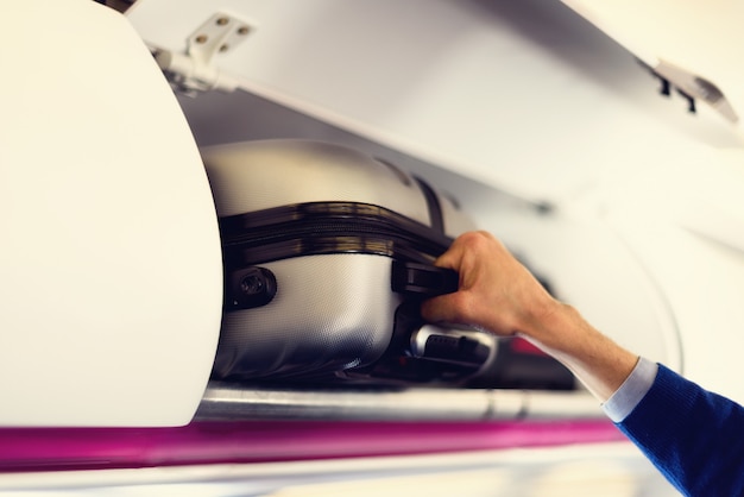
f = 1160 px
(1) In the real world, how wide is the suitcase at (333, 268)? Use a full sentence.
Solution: Width-wise, the suitcase at (333, 268) comes in at 0.374 metres.
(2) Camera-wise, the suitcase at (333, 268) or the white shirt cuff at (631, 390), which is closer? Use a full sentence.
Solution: Of the suitcase at (333, 268) and the white shirt cuff at (631, 390), nearest the camera position is the suitcase.
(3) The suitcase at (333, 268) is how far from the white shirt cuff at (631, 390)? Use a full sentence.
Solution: The straight-line distance between the white shirt cuff at (631, 390) and the suitcase at (333, 268) is 0.443 metres.
